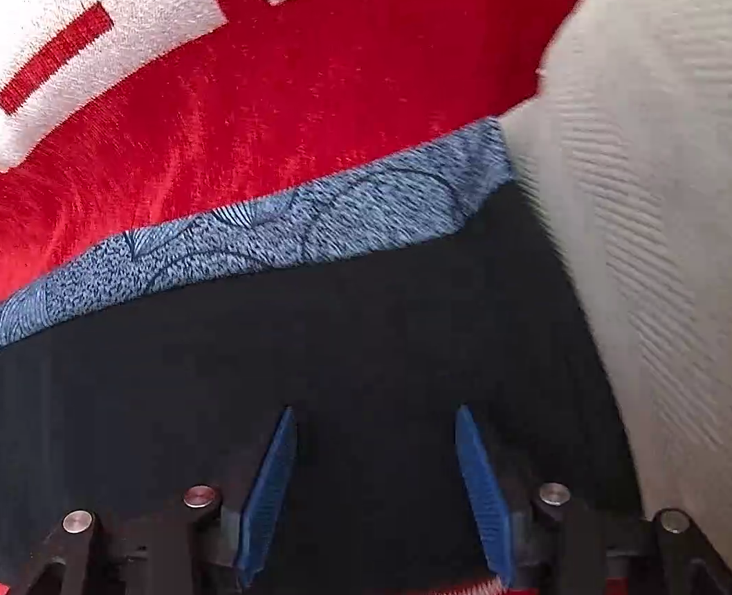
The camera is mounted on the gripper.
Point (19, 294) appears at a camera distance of 213 millimetres.
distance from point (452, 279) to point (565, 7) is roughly 119 millimetres
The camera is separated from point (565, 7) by 124 millimetres.
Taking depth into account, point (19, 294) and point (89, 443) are 129 millimetres apart.
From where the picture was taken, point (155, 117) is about 155 millimetres away.
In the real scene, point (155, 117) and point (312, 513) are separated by 170 millimetres, point to point.
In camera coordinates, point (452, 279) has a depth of 157 millimetres.
